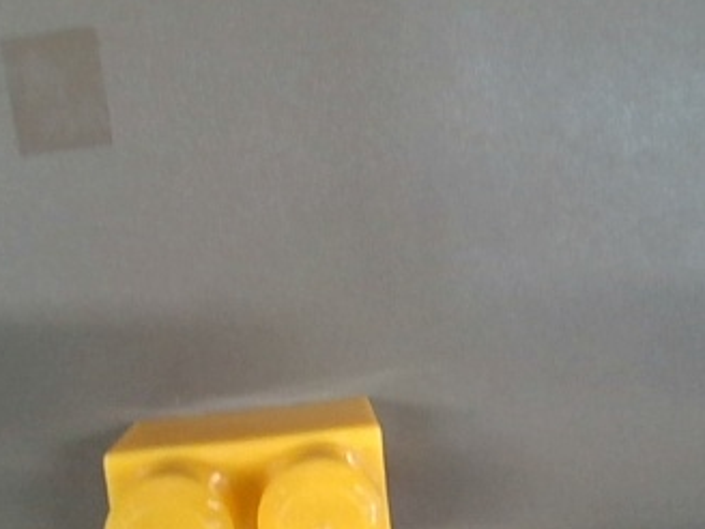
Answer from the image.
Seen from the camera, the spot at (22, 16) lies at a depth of 21.1 cm.
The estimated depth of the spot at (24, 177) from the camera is 21.2 cm.
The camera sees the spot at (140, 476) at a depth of 17.9 cm.
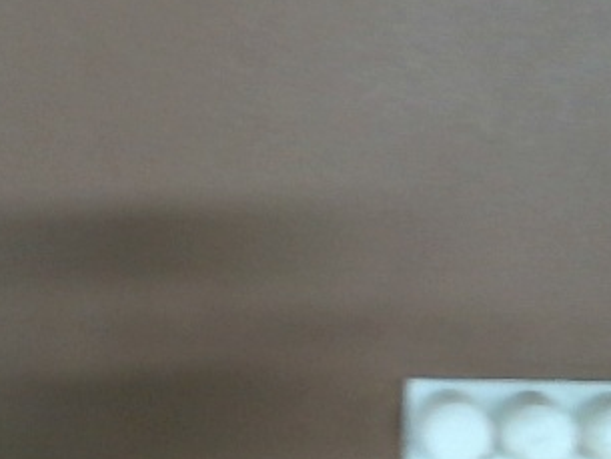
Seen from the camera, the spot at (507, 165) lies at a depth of 30.7 cm.
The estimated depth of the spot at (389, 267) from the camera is 31.2 cm.
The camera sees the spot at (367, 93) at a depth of 30.2 cm.
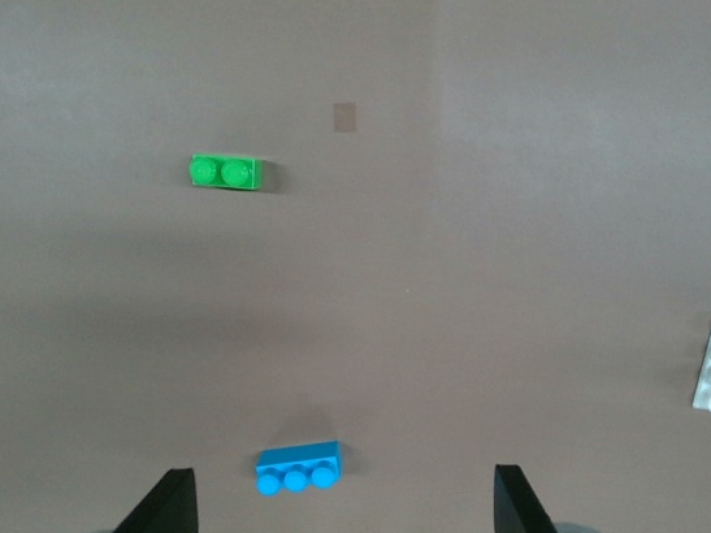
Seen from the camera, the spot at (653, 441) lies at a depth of 60.0 cm.
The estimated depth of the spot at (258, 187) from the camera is 55.3 cm.
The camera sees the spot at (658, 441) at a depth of 60.0 cm.
